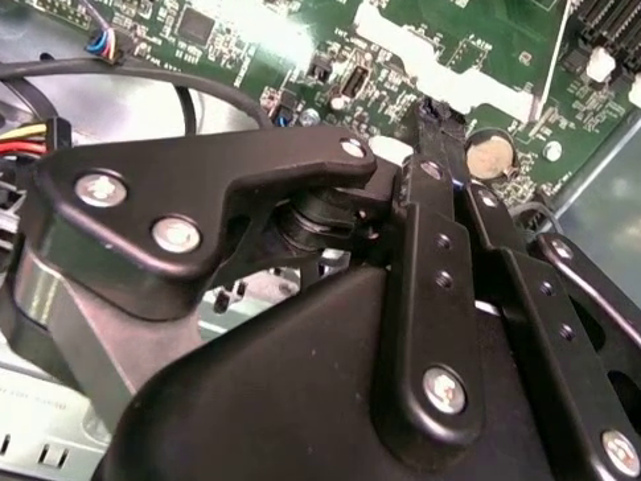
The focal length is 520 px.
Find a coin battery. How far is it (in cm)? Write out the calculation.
Location: (487, 153)
Edge pixels: (487, 128), (494, 181)
Apparent span = sqrt((494 - 487)^2 + (181 - 128)^2) = 53 px
Physical span ≈ 2.3 cm
Depth = focal length * physical span / apparent span = 520 * 2.3 / 53 = 22.6 cm
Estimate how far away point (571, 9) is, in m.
0.188
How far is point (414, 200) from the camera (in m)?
0.109
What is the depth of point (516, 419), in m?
0.073
